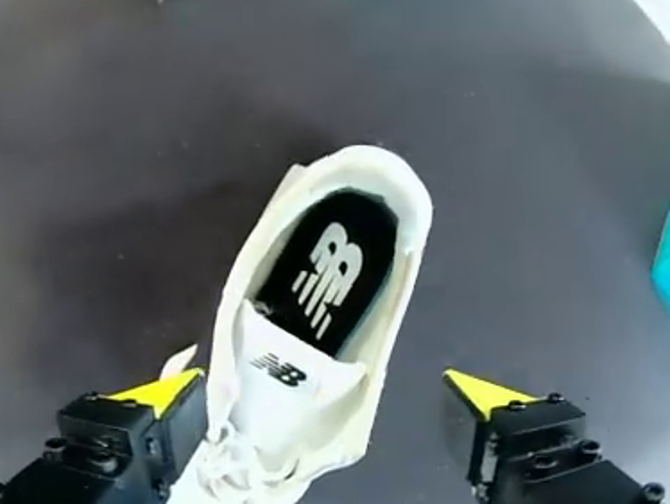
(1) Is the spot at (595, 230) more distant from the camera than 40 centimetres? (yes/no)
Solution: No.
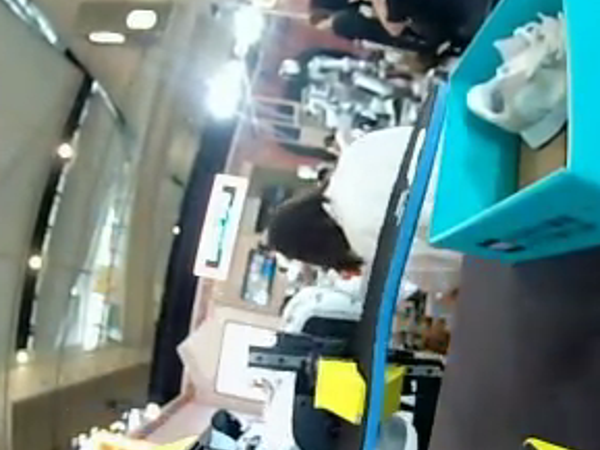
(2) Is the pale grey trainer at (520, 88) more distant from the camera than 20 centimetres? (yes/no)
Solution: Yes.
